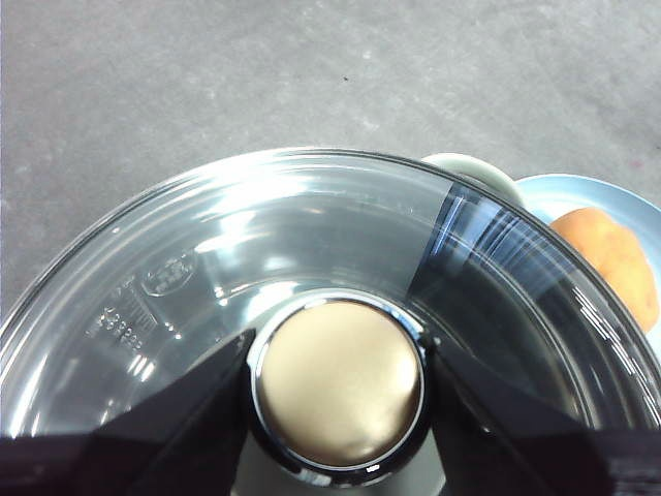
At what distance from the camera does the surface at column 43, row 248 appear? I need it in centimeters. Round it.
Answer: That's 33 cm.
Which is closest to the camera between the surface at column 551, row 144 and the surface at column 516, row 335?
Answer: The surface at column 516, row 335 is closer.
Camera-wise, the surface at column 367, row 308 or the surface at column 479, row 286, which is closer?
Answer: Pretty sure it's the surface at column 367, row 308.
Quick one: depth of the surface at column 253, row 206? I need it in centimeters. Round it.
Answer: 20 cm from the camera.
